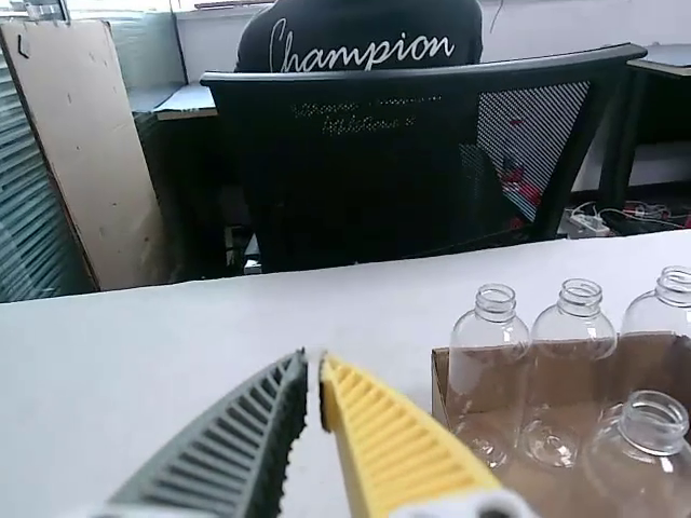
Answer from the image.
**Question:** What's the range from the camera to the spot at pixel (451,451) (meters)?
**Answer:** 0.094 m.

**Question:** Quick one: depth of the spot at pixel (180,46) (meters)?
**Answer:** 1.966 m.

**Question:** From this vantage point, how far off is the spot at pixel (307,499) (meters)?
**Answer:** 0.275 m.

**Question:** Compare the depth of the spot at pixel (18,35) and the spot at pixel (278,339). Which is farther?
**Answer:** The spot at pixel (18,35).

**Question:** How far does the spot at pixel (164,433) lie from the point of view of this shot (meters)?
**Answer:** 0.326 m.

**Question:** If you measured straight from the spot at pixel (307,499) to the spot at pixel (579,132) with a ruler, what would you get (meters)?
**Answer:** 0.541 m.

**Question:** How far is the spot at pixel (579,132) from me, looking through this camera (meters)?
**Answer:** 0.607 m.

